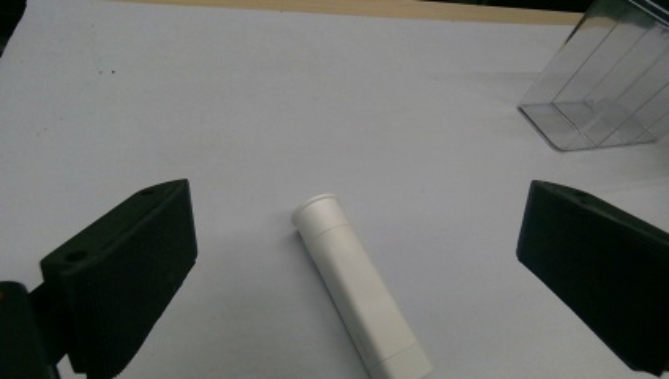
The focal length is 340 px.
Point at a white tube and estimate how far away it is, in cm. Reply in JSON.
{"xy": [388, 348], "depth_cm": 13.6}
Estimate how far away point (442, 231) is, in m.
0.203
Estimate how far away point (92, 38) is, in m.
0.248
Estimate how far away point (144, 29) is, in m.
0.268
